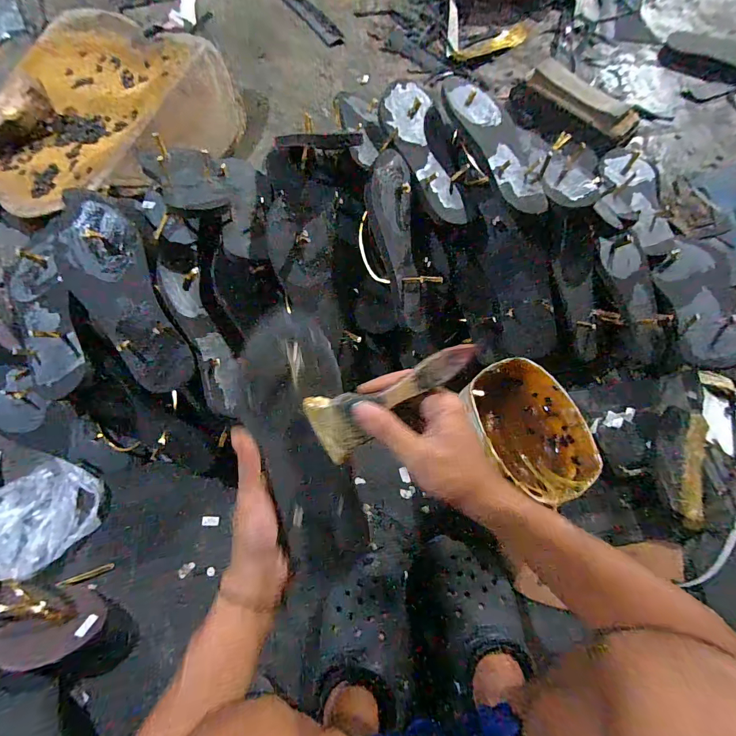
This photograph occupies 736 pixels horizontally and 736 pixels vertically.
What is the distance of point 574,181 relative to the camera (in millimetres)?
506

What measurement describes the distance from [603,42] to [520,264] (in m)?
0.70

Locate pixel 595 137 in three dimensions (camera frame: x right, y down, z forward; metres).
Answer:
(0.447, -0.451, 0.741)

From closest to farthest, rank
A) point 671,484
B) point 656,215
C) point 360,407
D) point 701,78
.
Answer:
point 360,407 → point 671,484 → point 656,215 → point 701,78

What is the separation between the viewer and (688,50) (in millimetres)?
803

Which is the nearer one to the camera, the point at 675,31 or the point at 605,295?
the point at 605,295

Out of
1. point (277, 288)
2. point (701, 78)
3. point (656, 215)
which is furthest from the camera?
point (701, 78)

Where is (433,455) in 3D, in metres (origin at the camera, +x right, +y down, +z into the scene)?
(0.052, 0.068, 0.296)

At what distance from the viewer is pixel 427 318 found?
1.743 ft

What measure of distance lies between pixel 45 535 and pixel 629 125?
120.0 centimetres

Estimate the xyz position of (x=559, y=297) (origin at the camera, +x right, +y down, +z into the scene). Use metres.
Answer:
(0.278, -0.102, 0.548)

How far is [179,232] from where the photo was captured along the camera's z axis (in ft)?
1.72

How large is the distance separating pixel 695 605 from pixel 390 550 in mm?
232

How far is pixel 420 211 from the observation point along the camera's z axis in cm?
49.9

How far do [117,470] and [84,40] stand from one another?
2.800 feet

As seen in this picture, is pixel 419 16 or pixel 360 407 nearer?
pixel 360 407

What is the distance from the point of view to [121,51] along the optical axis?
0.74 metres

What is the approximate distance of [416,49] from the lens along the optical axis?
2.747 feet

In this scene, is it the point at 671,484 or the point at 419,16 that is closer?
the point at 671,484

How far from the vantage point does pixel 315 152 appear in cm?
48.4

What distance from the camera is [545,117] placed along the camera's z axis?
2.557 feet

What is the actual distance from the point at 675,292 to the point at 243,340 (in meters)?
0.64

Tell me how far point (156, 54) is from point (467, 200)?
26.30 inches
